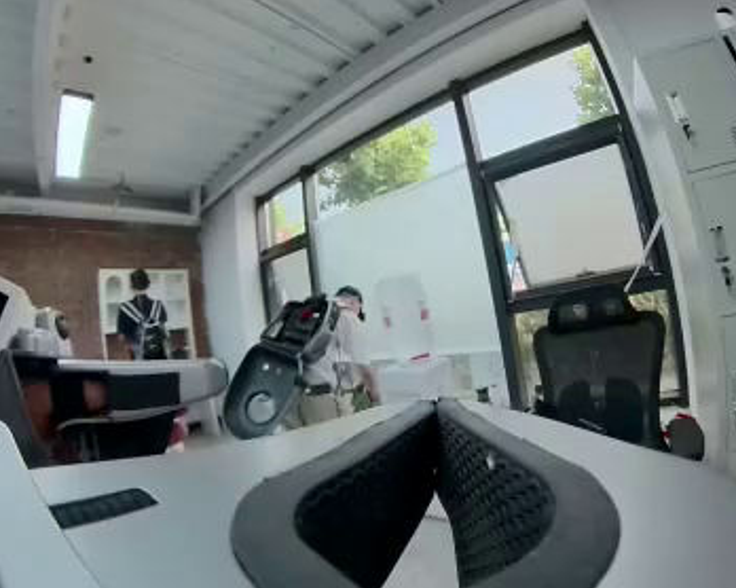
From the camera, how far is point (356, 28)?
It's about 5 ft away.
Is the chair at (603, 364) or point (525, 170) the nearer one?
Looks like the chair at (603, 364).
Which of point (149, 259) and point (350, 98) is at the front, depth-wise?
Point (350, 98) is closer.
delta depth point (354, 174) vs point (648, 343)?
It's 6 ft farther away.
